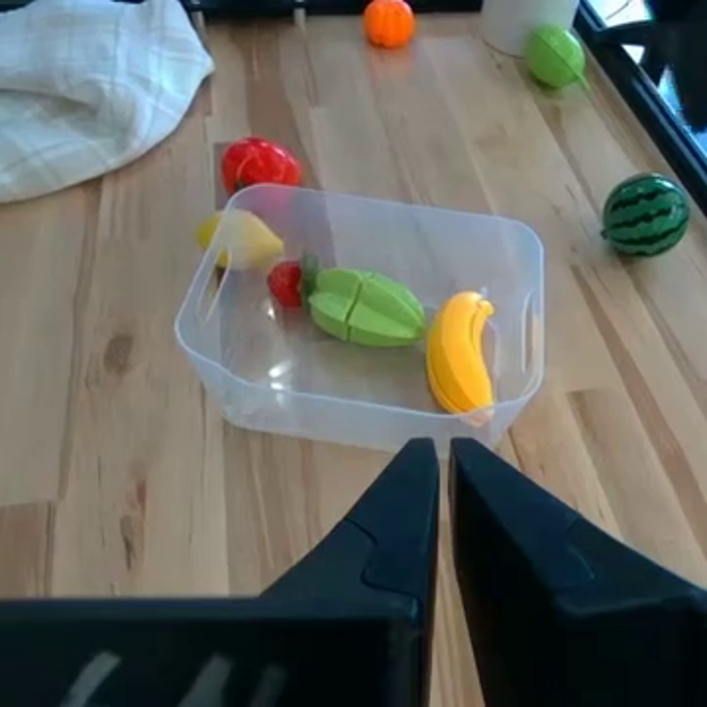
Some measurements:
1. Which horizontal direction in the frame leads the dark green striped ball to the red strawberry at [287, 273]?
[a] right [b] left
b
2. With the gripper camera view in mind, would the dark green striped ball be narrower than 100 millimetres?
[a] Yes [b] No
a
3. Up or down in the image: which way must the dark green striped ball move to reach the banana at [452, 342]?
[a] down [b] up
a
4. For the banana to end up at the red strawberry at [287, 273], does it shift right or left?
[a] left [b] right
a
